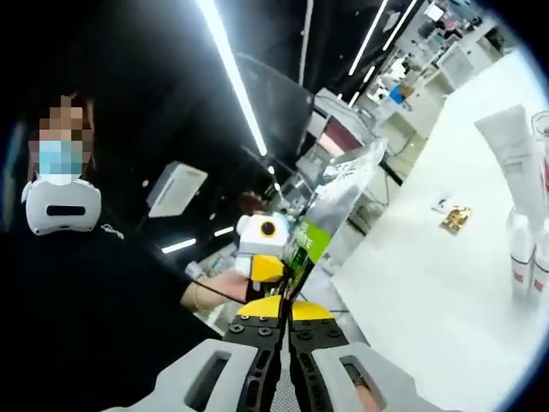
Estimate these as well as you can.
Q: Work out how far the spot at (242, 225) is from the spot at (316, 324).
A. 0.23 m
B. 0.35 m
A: A.
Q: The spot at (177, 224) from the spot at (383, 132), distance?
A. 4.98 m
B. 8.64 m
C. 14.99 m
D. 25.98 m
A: A.
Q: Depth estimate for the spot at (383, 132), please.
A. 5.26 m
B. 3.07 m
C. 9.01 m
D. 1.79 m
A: B.
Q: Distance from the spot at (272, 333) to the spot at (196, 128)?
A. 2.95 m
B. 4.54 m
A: A.
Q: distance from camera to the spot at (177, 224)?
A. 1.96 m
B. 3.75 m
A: B.
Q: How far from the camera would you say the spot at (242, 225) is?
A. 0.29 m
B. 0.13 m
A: A.
